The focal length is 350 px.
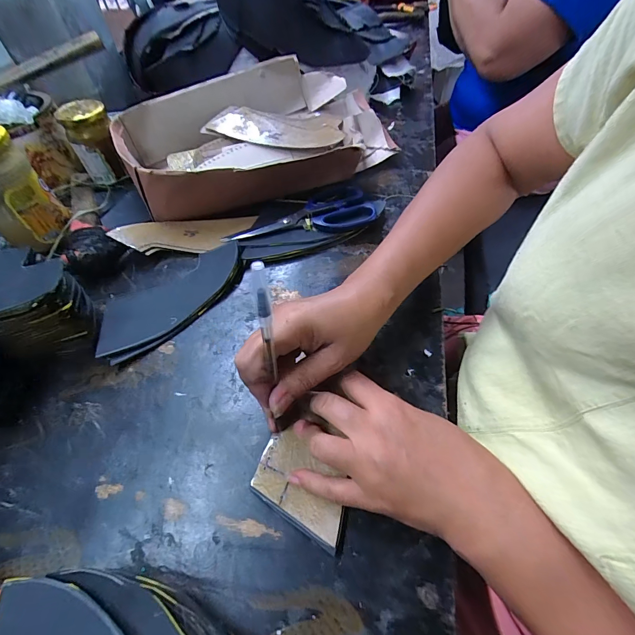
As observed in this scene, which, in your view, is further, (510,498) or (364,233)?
(364,233)

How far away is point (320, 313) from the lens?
0.254 m

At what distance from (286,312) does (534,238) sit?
0.171 meters

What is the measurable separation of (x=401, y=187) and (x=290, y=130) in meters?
0.177

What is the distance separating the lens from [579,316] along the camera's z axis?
181 mm

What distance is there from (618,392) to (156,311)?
1.228ft

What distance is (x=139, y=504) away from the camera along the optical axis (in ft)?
0.871

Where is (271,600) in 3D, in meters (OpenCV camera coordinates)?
(-0.030, 0.185, 0.228)

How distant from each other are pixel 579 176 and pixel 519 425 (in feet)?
0.534

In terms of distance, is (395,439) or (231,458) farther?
(231,458)

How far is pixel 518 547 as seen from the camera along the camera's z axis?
190mm

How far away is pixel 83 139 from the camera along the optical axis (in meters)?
0.450

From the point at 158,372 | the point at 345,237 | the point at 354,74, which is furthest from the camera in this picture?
the point at 354,74

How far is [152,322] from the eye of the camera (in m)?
0.356

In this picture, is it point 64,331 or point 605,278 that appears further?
point 64,331

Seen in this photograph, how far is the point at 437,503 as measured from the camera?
212 mm

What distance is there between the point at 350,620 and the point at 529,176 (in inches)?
15.36

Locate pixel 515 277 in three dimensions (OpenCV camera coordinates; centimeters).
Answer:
(12.7, -2.6, 22.2)

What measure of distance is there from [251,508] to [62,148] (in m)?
0.539

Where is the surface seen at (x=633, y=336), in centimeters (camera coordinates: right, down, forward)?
(14.3, 0.9, 15.8)

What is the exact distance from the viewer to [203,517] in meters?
0.258

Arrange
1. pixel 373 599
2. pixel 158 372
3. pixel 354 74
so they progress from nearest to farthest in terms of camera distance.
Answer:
1. pixel 373 599
2. pixel 158 372
3. pixel 354 74

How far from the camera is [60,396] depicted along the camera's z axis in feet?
1.058
